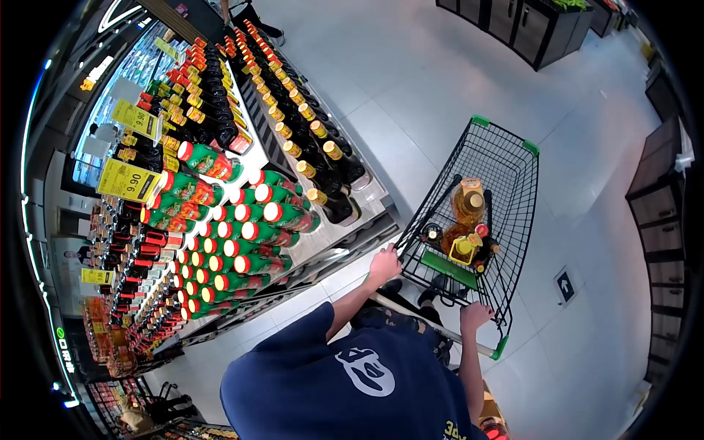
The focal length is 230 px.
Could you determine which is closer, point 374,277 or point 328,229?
point 374,277

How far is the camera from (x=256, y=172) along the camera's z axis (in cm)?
64.8

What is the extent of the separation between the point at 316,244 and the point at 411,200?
3.390ft

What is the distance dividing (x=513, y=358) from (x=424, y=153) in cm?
187.7

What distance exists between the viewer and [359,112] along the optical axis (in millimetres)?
1813

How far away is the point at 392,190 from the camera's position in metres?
1.760

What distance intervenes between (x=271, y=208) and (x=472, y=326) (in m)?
0.665

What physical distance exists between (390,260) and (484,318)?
35.0cm

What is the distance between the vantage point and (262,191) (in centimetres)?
61.9

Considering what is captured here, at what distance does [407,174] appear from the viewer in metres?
1.650

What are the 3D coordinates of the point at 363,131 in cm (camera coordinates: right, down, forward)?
(5.1, -73.2, 178.1)

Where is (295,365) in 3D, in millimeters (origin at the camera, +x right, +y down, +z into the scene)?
(-65, 153, 195)

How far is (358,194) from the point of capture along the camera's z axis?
786mm

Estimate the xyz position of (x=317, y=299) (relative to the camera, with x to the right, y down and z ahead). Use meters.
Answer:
(-0.291, 0.584, 1.572)

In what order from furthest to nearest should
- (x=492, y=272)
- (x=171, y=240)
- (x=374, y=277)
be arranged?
(x=492, y=272), (x=171, y=240), (x=374, y=277)

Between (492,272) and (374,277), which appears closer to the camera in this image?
(374,277)

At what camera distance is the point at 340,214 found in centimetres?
63.9

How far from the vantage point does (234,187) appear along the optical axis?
2.194 feet

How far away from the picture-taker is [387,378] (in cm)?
24.7

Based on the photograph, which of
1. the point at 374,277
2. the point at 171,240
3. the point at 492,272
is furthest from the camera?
the point at 492,272

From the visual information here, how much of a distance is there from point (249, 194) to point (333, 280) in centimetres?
111.3

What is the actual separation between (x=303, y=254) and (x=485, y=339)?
2.494 feet
